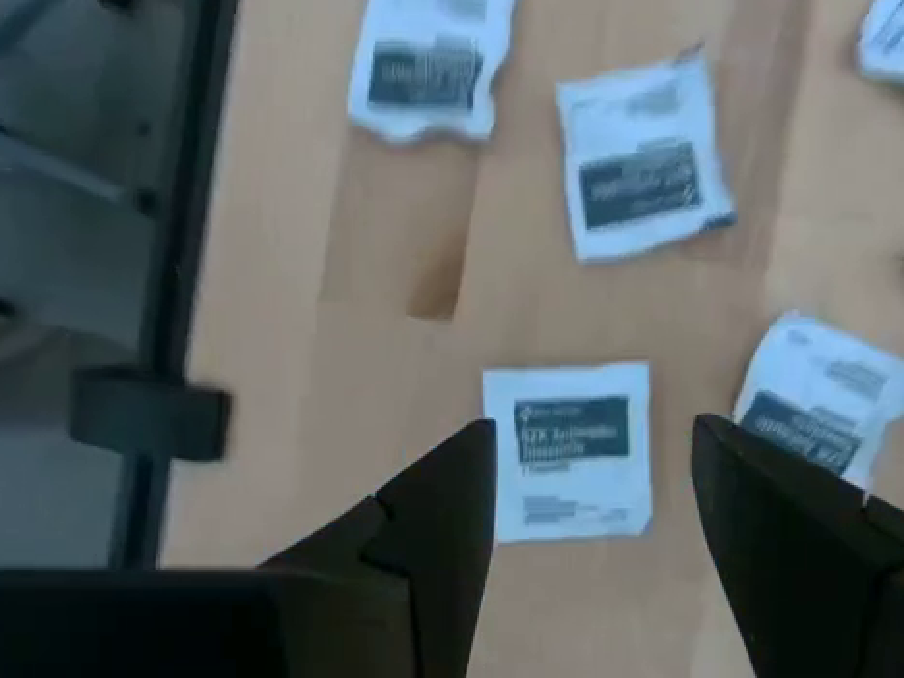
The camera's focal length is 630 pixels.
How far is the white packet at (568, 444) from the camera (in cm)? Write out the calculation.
Physical size ≈ 5.4 cm
Edges: (565, 368), (573, 538)
Size in pixels = sqrt((573 - 565)^2 + (538 - 368)^2) = 170 px
Distance = focal length * physical size / size in pixels = 630 * 5.4 / 170 = 20.0 cm
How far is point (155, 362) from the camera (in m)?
0.215
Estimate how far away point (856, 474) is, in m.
0.184
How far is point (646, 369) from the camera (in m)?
0.193
